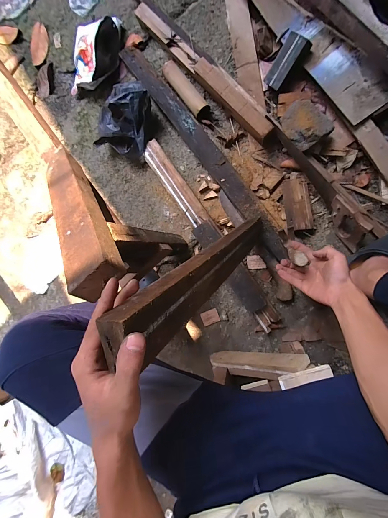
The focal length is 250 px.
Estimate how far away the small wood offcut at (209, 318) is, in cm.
79.0
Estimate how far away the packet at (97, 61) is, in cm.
78.8
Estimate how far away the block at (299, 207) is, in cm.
70.7
